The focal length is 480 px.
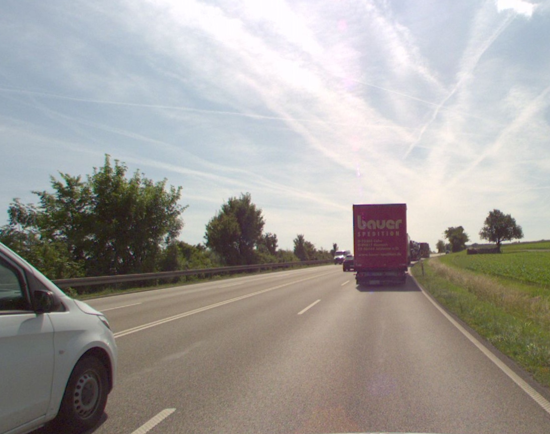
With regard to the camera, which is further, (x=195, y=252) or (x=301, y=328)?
(x=195, y=252)

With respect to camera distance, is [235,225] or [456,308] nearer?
[456,308]

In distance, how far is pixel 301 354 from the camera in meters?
7.32

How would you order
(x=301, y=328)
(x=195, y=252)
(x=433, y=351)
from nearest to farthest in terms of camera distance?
(x=433, y=351) → (x=301, y=328) → (x=195, y=252)

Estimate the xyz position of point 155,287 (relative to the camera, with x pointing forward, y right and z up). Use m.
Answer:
(26.84, -6.00, -3.74)

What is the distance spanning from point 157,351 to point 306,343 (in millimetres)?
2448

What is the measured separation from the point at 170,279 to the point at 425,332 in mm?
26887

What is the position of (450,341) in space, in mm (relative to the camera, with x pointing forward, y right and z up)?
(7777, 3016, -2106)

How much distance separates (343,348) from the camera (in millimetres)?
7639

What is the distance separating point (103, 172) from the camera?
3076cm

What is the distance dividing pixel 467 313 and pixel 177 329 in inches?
265

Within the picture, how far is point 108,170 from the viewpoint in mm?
30531

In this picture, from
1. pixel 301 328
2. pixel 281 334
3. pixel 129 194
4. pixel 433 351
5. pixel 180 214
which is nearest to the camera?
pixel 433 351

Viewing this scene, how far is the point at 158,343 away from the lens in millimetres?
9144

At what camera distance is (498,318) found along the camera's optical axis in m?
9.68

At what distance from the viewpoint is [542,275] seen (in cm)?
3138

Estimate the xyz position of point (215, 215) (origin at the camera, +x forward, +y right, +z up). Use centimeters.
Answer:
(5091, -556, 5)

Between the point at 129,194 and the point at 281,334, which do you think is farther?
the point at 129,194

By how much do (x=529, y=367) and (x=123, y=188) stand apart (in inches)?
1081

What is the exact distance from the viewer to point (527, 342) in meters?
6.79

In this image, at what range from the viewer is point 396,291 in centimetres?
1859

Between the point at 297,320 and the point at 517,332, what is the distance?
17.0 feet

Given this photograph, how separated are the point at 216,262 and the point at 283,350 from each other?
36.1 meters
